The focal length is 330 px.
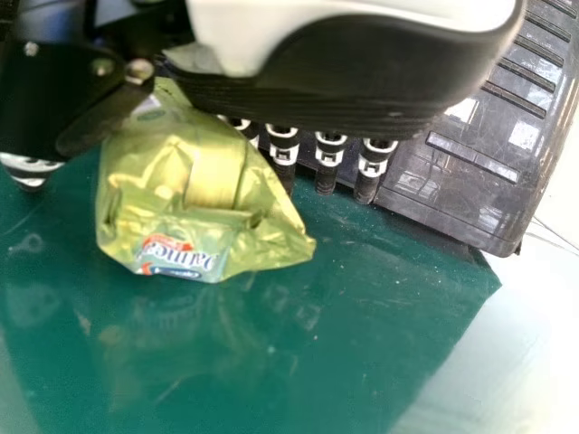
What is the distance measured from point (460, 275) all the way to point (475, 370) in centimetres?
8.1

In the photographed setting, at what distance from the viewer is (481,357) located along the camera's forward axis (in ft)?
0.343

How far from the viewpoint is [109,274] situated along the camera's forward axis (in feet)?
0.284

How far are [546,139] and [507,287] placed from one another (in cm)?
9.4

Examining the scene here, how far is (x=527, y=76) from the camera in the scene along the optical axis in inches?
6.28

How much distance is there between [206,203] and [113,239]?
26 mm

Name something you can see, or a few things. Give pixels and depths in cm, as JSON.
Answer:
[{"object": "packet", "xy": [194, 199], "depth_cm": 8.1}]

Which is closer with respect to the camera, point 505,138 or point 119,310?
point 119,310

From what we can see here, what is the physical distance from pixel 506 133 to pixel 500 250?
0.236 feet

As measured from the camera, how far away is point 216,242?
0.088 meters

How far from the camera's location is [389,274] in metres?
0.146

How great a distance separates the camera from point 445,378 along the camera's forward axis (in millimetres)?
90

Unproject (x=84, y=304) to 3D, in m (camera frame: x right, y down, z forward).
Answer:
(-0.057, 0.029, 0.073)

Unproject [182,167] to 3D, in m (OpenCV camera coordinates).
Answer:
(-0.029, -0.007, 0.078)

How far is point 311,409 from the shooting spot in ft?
0.225

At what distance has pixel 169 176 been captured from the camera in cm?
7.6

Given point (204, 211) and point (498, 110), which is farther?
point (498, 110)
